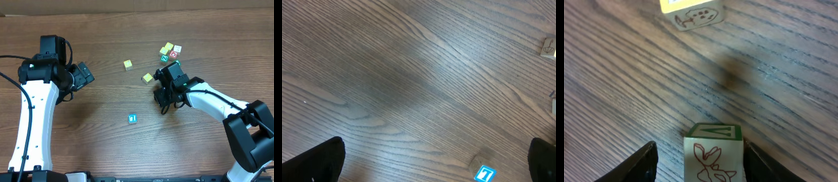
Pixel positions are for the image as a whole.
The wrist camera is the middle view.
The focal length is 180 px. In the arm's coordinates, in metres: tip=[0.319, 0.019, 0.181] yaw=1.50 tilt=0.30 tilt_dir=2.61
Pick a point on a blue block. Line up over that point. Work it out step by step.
Blue block: pixel (485, 173)
Where the gripper would land: (417, 83)
Offset right in the image ≈ 0.111 m
Offset up in the image ≈ -0.150 m
Image right, in the arm's axes = (cos(yaw), sin(yaw)) = (cos(1.50), sin(1.50)) = (0.071, 0.997)
Image up, in the arm's axes = (-sin(yaw), cos(yaw)) = (-0.997, 0.071)
Move = offset right × image right + offset up × image up = 0.111 × (0.071, 0.997) + (-0.150) × (-0.997, 0.071) = (0.157, 0.100) m
Target = tip + move = (0.319, 0.019) + (0.157, 0.100) = (0.476, 0.119) m
Length of the move = √(0.157² + 0.100²) = 0.186 m
Lined up before the move (within 0.02 m)? 0.186 ≥ 0.02, so no
